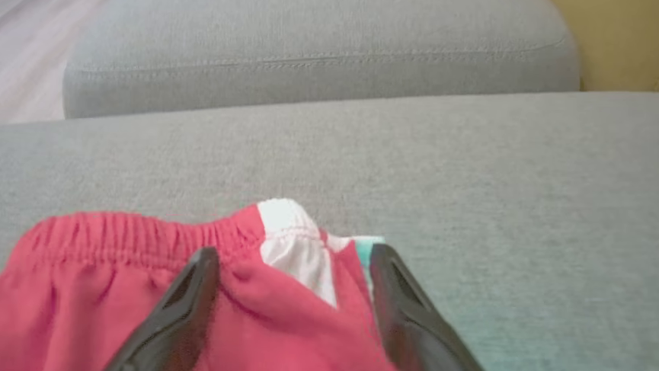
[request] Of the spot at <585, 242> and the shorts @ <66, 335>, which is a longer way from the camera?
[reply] Looks like the spot at <585, 242>.
